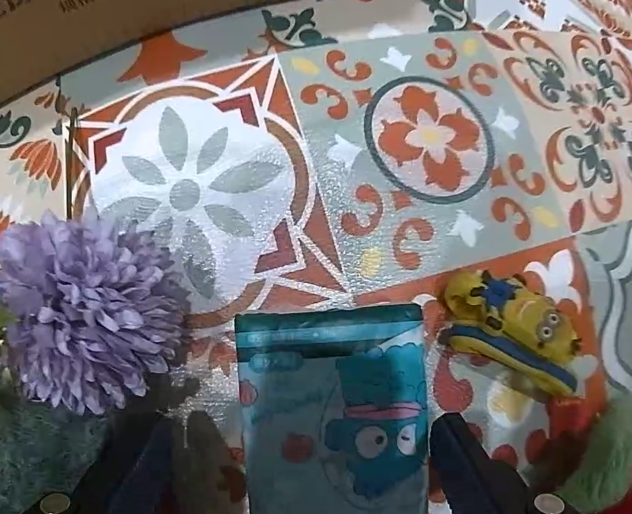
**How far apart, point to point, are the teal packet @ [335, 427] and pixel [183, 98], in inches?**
roughly 5.0 in

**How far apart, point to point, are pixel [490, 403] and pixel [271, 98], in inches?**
roughly 5.3 in

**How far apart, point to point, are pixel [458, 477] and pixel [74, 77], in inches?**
roughly 7.9 in

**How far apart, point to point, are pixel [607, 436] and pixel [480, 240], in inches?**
roughly 3.2 in

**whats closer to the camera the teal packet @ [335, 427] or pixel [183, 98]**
the teal packet @ [335, 427]

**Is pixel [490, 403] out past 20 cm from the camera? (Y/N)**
N

